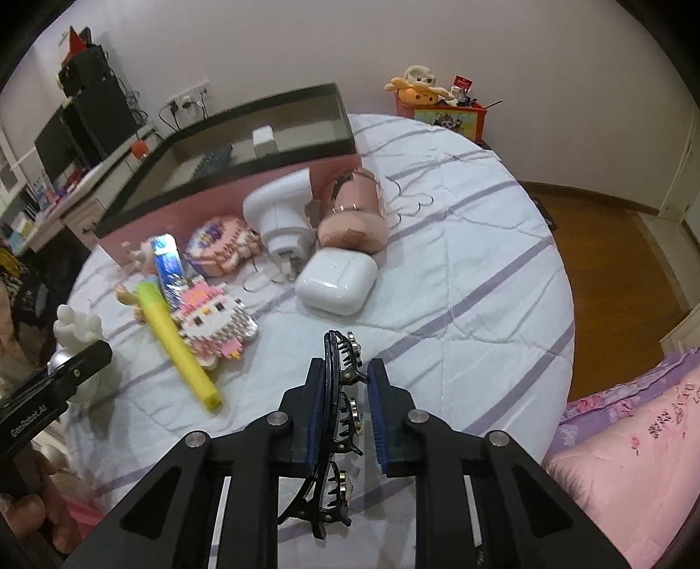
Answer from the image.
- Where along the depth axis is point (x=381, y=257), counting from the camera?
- 17.7 centimetres
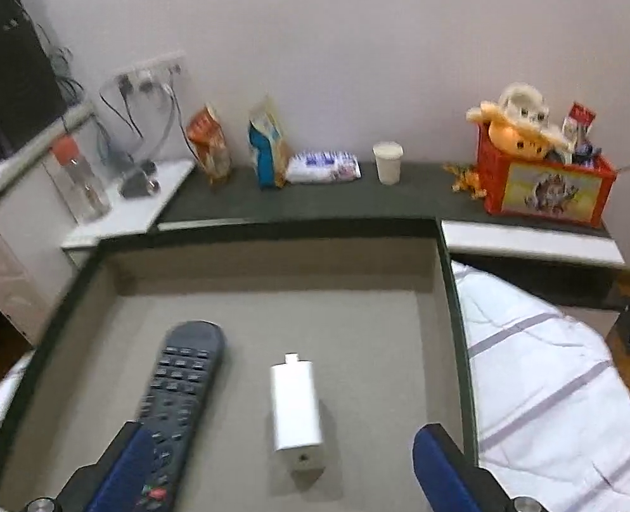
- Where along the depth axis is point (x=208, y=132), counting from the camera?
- 102.1 centimetres
